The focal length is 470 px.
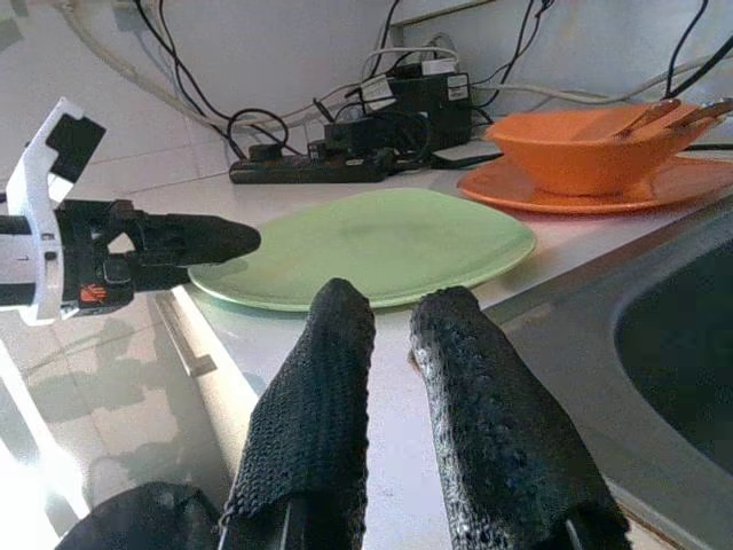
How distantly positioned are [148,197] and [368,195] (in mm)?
421

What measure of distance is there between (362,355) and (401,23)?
0.88 meters

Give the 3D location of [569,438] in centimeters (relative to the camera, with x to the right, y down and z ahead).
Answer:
(2.8, 2.3, 6.2)

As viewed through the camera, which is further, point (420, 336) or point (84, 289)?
point (84, 289)

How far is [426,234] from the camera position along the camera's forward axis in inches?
14.00

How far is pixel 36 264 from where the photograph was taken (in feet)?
0.78

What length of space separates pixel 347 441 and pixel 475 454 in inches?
0.69

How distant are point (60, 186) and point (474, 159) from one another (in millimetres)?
436

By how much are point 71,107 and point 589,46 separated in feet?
1.83

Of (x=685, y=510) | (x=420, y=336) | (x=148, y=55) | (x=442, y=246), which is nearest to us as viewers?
(x=420, y=336)

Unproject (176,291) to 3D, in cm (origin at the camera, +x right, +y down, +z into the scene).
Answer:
(-13.7, 1.8, 32.9)

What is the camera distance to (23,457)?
750 mm

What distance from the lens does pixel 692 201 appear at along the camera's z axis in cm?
34.7

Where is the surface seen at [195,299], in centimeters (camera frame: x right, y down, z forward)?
(-11.5, 2.2, 30.5)

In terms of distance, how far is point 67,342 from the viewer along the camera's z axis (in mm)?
729

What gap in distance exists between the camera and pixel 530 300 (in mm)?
246

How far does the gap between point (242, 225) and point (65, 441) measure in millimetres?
691

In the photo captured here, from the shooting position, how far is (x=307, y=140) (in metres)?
0.82

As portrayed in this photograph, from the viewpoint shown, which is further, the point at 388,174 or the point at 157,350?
the point at 157,350

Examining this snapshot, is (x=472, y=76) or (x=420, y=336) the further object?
(x=472, y=76)

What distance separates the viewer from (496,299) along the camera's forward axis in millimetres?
253

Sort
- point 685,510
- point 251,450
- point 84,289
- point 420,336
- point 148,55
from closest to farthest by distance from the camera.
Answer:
point 251,450 < point 420,336 < point 685,510 < point 84,289 < point 148,55

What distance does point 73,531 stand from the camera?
0.80 meters
